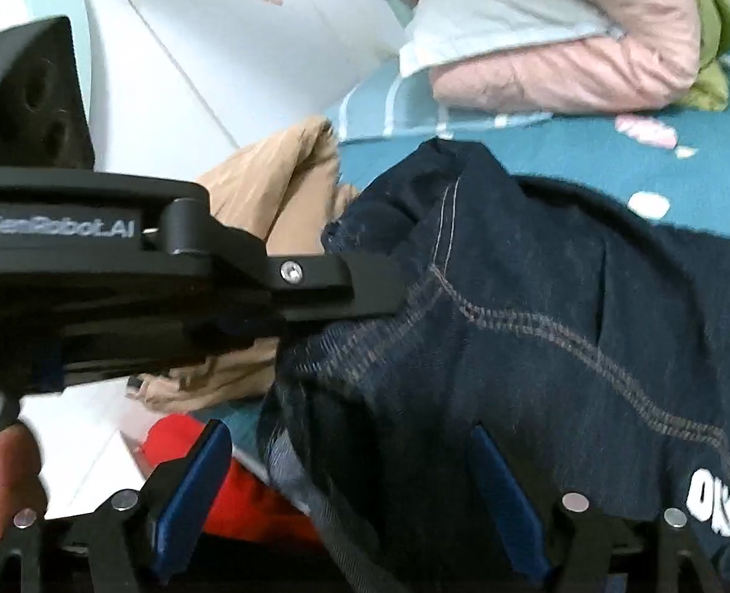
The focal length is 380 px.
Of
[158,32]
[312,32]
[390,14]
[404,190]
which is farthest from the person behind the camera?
[390,14]

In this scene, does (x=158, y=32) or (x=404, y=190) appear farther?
(x=158, y=32)

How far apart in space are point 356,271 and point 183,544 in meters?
0.08

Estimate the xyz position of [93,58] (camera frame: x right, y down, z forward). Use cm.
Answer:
(-43.7, -41.2, 41.4)

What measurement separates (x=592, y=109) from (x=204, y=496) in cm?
58.9

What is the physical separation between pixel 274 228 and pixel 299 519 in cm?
32.2

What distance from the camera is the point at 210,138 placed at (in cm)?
61.1

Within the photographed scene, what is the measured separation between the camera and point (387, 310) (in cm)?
10.7

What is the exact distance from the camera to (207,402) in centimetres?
30.2

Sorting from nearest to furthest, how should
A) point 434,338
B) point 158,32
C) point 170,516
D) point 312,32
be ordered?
point 170,516 < point 434,338 < point 158,32 < point 312,32

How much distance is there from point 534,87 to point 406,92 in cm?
25.2

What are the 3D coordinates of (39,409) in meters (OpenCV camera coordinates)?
(-0.528, 0.172, 0.428)

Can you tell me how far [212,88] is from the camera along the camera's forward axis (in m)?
0.59

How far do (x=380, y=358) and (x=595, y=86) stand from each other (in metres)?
0.50

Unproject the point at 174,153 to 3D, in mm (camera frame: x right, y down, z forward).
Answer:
(-323, -254, 564)

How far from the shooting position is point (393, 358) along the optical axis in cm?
14.3

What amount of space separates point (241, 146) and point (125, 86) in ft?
0.85

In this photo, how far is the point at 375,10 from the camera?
0.88m

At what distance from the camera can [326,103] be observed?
0.80m

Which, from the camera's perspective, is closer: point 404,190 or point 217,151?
point 404,190

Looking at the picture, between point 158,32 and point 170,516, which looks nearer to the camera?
point 170,516

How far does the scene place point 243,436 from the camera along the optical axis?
0.34 meters

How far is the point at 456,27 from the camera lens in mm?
454
